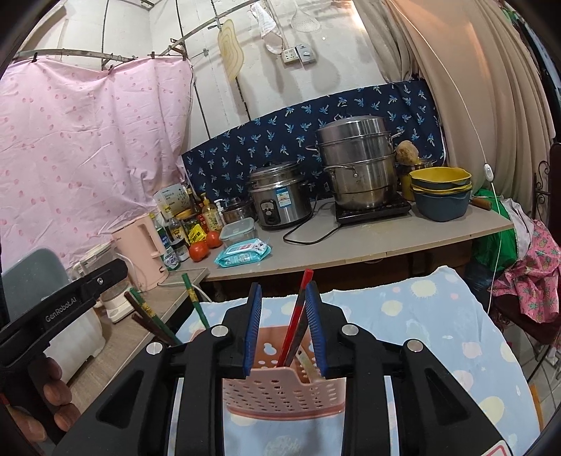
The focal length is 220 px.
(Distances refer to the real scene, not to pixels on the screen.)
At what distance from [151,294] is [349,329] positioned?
2.393 feet

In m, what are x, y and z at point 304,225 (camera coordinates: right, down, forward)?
(0.091, -0.044, 0.893)

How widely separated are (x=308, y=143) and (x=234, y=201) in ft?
1.64

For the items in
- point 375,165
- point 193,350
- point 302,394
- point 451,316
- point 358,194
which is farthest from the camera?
point 358,194

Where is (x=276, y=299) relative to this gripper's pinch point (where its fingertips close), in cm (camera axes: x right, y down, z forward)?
(-1.4, 12.0, 39.9)

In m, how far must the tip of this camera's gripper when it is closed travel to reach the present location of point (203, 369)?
0.08

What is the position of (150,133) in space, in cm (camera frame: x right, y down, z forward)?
(-69.5, -54.3, 90.0)

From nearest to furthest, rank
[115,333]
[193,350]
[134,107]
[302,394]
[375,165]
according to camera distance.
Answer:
[193,350]
[302,394]
[115,333]
[375,165]
[134,107]

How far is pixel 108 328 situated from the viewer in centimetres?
46.4

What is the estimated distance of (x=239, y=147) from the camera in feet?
3.61

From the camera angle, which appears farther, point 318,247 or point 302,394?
point 318,247

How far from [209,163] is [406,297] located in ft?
3.89

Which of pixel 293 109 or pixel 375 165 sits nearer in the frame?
pixel 375 165

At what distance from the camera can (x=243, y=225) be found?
0.92 metres

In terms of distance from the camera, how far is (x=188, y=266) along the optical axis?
2.756 ft

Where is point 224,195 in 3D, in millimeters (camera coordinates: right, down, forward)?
(-348, -243, 1275)

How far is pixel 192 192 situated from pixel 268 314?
3.100ft

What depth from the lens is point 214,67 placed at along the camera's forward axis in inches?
39.69

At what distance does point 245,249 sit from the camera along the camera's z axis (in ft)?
2.35

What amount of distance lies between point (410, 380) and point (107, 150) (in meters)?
1.12

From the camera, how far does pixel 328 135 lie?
68.8 centimetres

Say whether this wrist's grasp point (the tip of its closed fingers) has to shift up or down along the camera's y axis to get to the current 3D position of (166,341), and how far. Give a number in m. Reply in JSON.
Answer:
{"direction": "down", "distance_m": 0.084}

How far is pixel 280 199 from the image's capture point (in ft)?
2.83

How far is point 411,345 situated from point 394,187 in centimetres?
79.0

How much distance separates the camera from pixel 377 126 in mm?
622

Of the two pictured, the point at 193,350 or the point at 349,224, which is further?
the point at 349,224

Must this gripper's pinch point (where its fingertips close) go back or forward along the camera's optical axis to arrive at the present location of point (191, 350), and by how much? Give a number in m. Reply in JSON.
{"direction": "back", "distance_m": 0.066}
